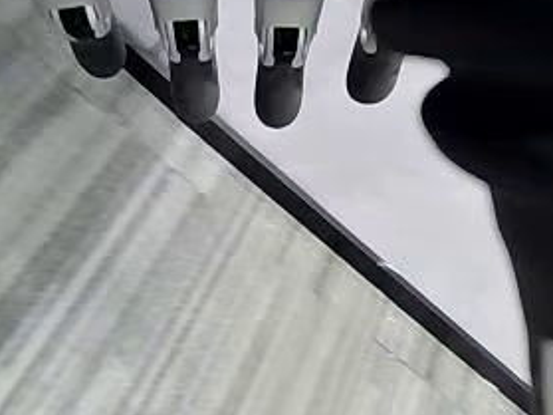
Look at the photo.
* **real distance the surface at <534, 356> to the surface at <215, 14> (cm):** 11.2
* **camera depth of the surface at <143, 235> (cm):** 74.8
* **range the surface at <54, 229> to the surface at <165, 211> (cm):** 14.1
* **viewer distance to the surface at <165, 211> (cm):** 77.3
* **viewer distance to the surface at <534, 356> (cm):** 10.4
